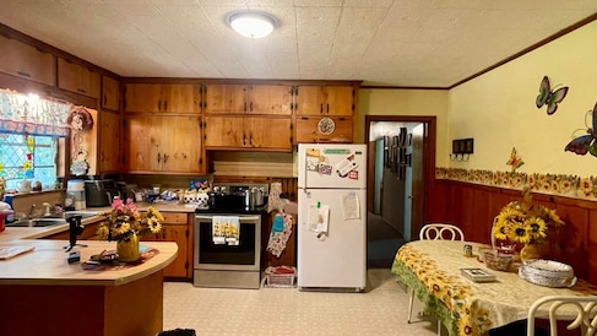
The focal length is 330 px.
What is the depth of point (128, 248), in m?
1.852
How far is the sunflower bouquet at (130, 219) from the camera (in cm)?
188.3
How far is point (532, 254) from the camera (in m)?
2.273
